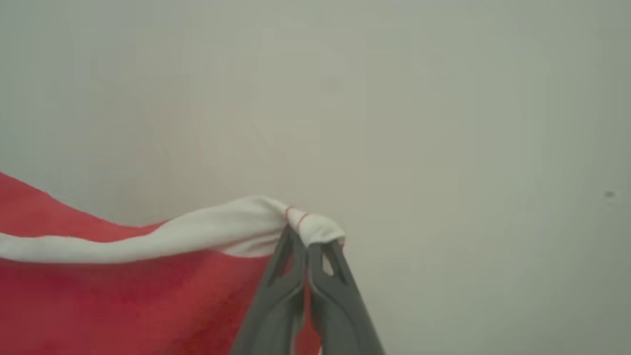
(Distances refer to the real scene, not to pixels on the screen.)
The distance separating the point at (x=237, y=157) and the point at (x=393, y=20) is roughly 18.9 centimeters.
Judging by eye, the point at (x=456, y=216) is 33.5 centimeters from the camera.
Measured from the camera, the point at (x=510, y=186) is 32.0 centimeters away.
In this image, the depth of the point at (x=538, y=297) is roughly 33.6 centimeters.
